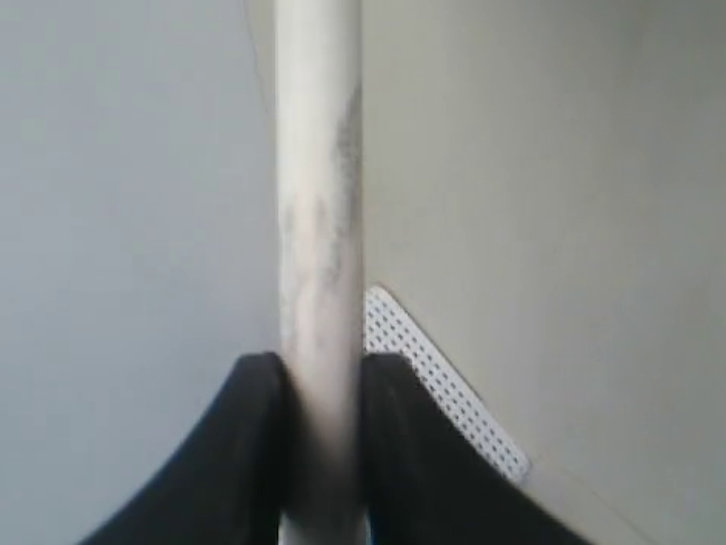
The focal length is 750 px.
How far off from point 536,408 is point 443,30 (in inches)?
11.42

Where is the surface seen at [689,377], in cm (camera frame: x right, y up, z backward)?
(16.3, -5.2, -40.0)

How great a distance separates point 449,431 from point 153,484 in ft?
0.115

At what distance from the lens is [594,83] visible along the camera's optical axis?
323mm

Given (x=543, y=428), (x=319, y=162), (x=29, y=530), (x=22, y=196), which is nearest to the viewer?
(x=319, y=162)

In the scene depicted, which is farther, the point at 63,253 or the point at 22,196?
the point at 63,253

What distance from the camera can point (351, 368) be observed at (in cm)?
10.8

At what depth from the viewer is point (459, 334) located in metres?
0.570

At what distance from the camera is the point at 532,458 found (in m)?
0.606

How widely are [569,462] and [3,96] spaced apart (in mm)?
446

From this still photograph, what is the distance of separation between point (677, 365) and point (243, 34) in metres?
0.350

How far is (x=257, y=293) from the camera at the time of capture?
72.2cm

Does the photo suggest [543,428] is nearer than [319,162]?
No

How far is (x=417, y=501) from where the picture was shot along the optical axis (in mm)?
79

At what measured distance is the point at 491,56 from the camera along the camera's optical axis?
35.8cm

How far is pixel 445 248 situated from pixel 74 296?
272 millimetres

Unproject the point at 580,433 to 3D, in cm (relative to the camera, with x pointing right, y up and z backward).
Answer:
(14.2, -10.5, -52.4)

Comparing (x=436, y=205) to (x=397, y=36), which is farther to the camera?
(x=436, y=205)

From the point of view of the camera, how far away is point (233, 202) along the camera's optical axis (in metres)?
0.624

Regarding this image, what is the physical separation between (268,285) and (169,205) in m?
0.179

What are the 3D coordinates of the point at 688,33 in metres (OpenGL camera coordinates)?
(0.117, 0.086, -0.276)

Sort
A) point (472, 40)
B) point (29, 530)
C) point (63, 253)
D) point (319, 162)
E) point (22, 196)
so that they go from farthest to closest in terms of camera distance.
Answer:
point (29, 530), point (63, 253), point (22, 196), point (472, 40), point (319, 162)

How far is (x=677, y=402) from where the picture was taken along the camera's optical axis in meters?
0.421
